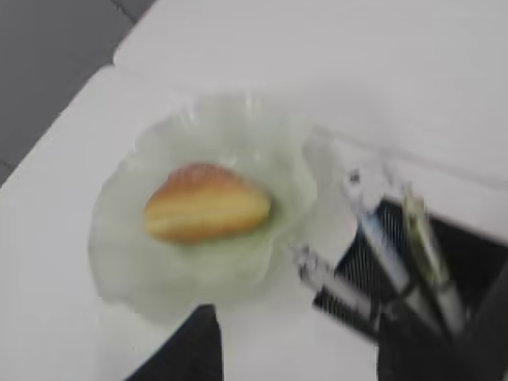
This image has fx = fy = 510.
Tip to tip, the bread measures about ten centimetres.
The bread measures six centimetres across.
The camera is separated from the bread by forty centimetres.
